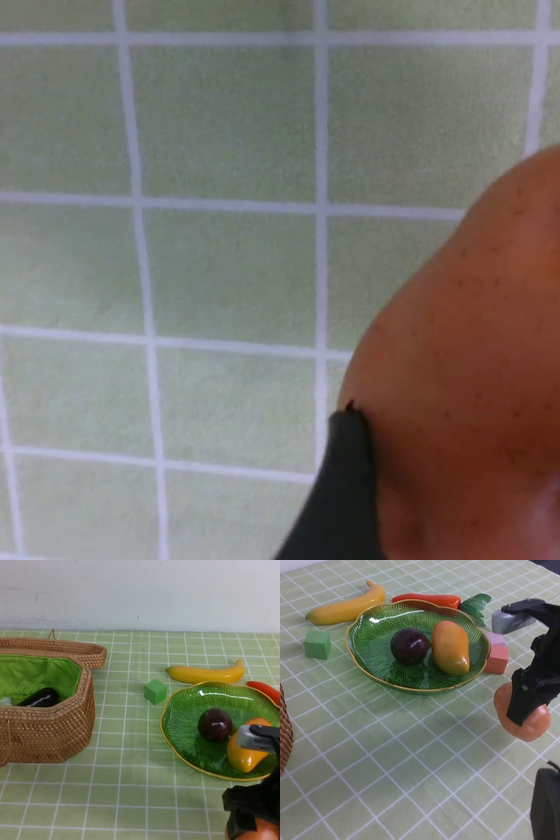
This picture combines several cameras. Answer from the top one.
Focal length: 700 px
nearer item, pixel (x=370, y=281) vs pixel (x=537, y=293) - Pixel (x=537, y=293)
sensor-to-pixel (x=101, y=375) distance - 0.20 m
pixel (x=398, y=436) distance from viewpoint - 0.10 m
